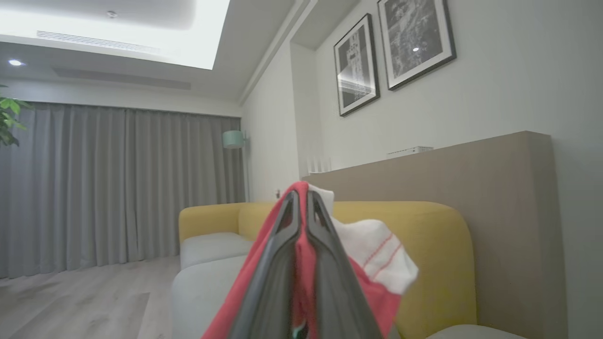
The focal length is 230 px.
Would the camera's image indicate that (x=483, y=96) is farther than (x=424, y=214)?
Yes

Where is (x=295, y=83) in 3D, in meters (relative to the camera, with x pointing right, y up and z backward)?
(-0.058, 0.860, -2.045)

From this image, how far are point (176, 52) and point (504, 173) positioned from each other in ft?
9.740

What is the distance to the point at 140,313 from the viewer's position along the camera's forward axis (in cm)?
147.9

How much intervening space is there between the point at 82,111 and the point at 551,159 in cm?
422.7

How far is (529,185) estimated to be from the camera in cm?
68.9

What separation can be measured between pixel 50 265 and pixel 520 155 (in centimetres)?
412.7

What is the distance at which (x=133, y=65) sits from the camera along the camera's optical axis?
2.598 metres

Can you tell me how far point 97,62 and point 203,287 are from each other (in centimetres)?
298.9

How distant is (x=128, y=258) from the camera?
2.855 m

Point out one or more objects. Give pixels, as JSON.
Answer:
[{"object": "white sleeve", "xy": [377, 254]}]

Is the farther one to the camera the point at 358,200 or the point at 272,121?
the point at 272,121

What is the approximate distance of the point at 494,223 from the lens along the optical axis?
0.770m

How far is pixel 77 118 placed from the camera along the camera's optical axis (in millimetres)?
2741

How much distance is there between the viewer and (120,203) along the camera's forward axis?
9.431 feet

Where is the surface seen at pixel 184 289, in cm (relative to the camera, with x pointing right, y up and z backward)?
(-53.1, -49.8, -103.2)

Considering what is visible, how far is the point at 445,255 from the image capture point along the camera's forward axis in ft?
2.371

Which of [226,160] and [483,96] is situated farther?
[226,160]
